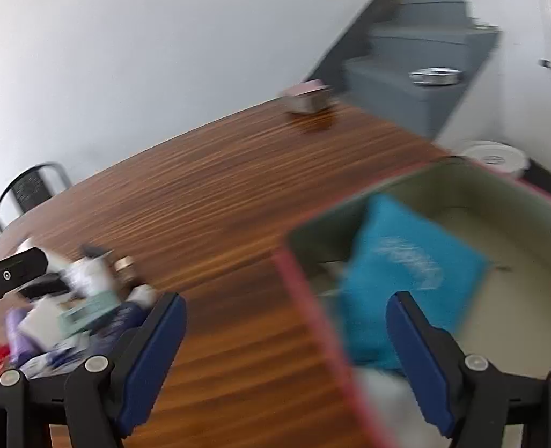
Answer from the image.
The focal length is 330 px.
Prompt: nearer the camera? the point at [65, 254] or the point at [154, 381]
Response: the point at [154, 381]

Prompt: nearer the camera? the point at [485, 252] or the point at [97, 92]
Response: the point at [485, 252]

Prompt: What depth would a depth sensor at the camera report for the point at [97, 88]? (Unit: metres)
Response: 1.66 metres

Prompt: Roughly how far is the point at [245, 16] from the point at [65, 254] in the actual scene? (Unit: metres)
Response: 1.70 metres

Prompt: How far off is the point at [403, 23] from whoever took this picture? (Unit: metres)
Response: 1.66 metres

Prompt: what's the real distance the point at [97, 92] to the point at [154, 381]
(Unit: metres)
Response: 2.08 metres

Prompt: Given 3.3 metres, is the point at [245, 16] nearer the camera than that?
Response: yes

